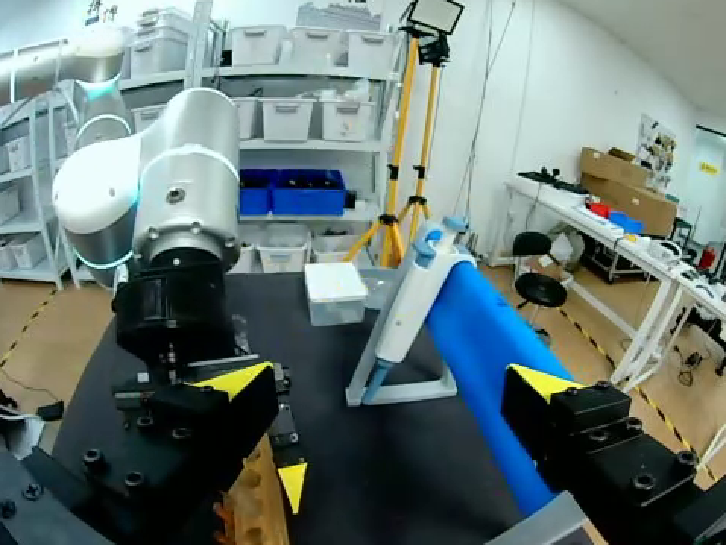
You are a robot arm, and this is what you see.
| deeper of the surface at column 559, row 105 and the surface at column 656, row 243 | the surface at column 559, row 105 |
| straight-line distance the surface at column 351, row 442 to the surface at column 559, row 105 | 3.16 metres |
| viewer distance to the surface at column 518, row 105 | 2.23 metres |
| the surface at column 491, row 208 depth value | 2.66 metres |
